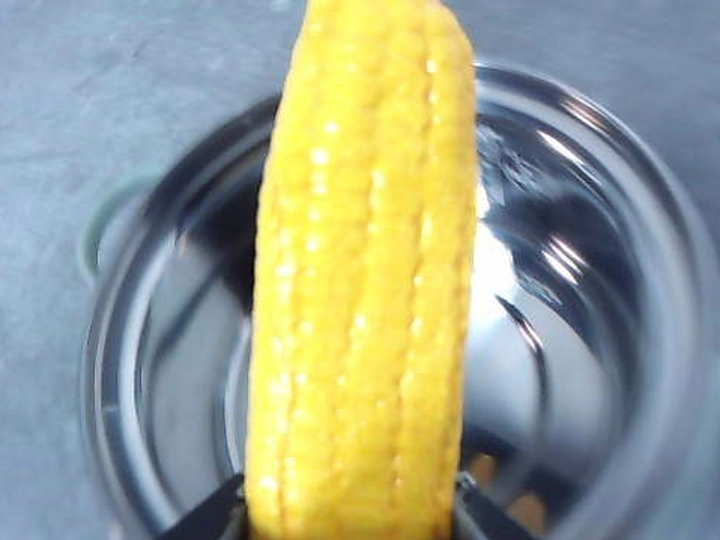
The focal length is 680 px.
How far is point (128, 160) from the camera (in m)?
0.498
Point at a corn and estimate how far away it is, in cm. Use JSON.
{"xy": [360, 348], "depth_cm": 10.4}
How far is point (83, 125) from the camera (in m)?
0.523
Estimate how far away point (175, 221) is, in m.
0.297
